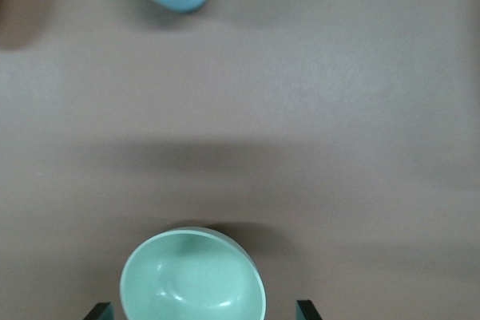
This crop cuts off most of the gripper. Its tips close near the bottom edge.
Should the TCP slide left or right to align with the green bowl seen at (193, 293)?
It's left for the green bowl seen at (193, 293).
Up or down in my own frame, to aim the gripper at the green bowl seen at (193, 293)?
It's down.
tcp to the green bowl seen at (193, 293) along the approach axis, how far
About 16.3 centimeters, forward only.
